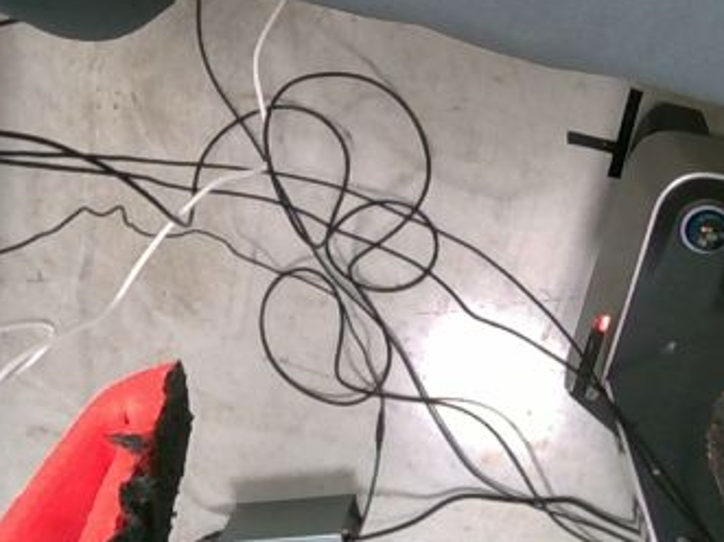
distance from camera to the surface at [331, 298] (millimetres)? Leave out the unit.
1307

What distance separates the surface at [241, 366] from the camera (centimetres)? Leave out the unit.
139.3

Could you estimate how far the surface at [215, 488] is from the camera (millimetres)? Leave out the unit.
1502

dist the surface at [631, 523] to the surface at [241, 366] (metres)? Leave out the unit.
0.659

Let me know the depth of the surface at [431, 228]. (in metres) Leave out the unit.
1.230

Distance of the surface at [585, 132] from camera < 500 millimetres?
no

